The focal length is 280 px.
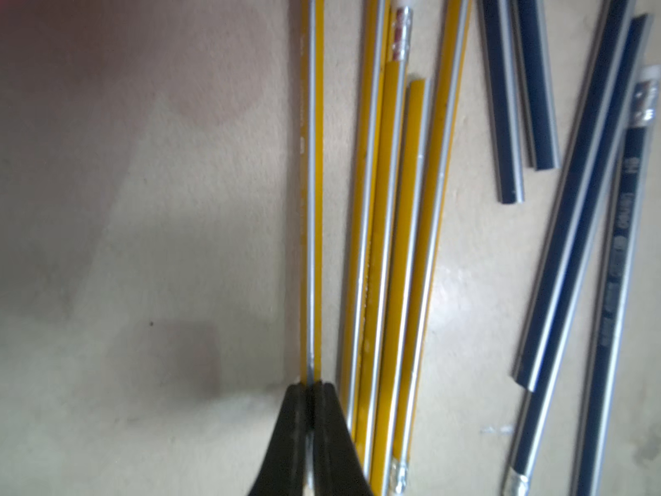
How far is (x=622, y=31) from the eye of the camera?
99mm

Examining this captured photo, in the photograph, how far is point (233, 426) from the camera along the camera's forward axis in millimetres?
106

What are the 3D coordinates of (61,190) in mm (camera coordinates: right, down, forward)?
(-86, -17, 83)

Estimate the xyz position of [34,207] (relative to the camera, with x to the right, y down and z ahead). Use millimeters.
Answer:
(-95, -12, 83)

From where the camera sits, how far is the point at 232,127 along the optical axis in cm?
8.7

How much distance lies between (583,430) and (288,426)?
0.138 m

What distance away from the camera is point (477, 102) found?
9.7cm

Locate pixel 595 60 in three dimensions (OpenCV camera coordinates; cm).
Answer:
(9.2, -6.1, 10.0)

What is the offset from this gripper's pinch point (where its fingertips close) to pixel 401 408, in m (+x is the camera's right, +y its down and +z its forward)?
(0.033, 0.010, 0.016)

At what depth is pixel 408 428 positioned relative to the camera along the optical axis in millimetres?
113

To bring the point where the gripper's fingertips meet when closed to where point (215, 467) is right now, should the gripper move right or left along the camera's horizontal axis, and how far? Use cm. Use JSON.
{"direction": "left", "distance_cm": 4.0}

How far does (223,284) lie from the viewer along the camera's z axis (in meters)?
0.096

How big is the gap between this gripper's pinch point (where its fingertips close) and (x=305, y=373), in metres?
0.009

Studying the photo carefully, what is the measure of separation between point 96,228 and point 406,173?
105mm

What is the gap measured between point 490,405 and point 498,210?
0.076 metres

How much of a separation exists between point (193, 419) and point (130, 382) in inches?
1.03

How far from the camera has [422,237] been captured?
0.102 meters

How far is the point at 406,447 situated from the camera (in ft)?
0.377

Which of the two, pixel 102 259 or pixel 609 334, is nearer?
pixel 102 259

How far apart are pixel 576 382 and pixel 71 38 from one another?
0.218 metres

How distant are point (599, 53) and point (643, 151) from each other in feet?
0.122

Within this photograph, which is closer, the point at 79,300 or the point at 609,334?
the point at 79,300

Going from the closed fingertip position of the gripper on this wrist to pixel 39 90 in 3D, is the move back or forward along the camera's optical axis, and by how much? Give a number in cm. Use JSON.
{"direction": "back", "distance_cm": 1.8}

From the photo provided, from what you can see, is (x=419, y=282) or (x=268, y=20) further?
(x=419, y=282)

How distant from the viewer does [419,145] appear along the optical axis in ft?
0.312
